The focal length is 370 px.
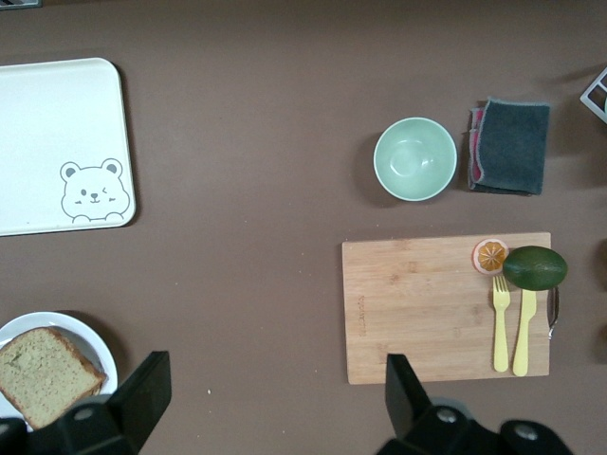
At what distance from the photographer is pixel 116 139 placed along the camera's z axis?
58.7 cm

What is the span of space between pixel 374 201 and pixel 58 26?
0.57 metres

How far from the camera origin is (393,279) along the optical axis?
1.923 feet

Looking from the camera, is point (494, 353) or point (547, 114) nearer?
point (547, 114)

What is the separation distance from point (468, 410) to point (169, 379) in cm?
61.9

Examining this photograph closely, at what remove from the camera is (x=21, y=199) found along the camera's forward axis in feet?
1.98

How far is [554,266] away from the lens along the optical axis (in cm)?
51.6

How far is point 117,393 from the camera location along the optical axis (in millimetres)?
116

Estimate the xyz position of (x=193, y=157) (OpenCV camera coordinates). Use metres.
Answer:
(-0.180, -0.115, 0.591)

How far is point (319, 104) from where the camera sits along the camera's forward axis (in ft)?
1.89

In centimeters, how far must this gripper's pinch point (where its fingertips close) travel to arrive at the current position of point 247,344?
48.3

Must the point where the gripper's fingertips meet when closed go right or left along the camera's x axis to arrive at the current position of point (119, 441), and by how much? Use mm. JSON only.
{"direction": "left", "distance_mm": 37}

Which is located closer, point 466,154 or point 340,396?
point 466,154

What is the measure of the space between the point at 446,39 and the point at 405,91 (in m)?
0.10

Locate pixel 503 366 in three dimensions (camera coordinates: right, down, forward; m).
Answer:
(0.320, 0.223, 0.590)

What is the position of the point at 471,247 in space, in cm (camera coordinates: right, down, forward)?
(26.2, 3.0, 57.7)

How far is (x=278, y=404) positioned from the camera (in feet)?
2.06

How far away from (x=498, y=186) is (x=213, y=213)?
0.44 meters

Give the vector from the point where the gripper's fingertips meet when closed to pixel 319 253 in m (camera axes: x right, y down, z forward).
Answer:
(0.032, -0.020, 0.436)

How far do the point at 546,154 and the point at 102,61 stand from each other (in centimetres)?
71.3

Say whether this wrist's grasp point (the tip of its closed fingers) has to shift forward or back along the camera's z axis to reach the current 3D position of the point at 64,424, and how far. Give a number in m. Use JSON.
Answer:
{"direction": "back", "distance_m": 0.062}

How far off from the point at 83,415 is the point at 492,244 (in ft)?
1.93

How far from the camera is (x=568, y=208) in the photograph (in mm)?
579

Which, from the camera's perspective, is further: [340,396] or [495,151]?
[340,396]

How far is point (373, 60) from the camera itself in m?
0.57
